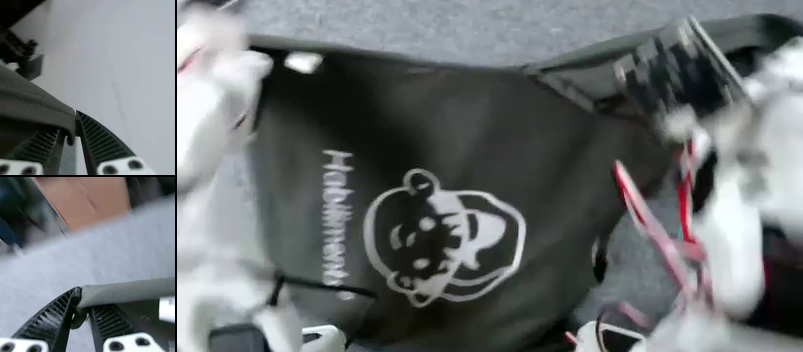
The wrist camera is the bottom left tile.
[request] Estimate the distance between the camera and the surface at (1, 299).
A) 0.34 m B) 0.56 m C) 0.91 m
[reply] B) 0.56 m
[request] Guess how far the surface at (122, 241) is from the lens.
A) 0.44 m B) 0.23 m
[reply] A) 0.44 m
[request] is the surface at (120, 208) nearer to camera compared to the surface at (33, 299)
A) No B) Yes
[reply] A) No
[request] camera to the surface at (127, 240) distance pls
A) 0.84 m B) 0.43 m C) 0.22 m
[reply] B) 0.43 m
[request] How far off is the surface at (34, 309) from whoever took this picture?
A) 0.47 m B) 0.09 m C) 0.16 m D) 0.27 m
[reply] A) 0.47 m
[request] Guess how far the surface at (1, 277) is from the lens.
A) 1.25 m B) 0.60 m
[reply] B) 0.60 m
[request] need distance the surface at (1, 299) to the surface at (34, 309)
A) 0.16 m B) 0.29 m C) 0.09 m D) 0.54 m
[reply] A) 0.16 m
